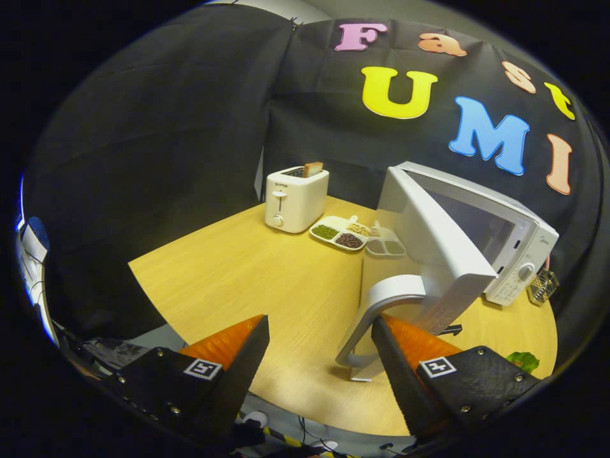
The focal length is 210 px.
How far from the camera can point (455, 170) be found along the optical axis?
0.61 meters

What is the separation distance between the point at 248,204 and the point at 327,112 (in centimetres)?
67.0

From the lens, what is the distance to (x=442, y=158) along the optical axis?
0.63m

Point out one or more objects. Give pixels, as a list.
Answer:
- microwave [500,249]

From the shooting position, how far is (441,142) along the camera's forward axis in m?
0.61

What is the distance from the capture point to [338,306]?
342 mm

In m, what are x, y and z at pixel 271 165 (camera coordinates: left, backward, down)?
(0.182, -1.042, -0.381)

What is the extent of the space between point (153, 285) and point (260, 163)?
0.90 m

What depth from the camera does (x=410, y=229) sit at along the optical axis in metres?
0.17

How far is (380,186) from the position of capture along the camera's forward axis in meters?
0.80

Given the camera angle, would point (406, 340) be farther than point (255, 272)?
No

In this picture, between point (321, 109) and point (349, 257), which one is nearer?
point (349, 257)

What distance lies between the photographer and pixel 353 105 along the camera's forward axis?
2.394ft

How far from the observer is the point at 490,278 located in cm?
7.5

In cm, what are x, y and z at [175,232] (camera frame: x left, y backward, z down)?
(58.2, -80.1, 1.1)

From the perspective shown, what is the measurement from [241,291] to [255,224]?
28.7 centimetres

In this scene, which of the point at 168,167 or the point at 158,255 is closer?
the point at 158,255

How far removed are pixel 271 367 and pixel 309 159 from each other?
2.997 feet
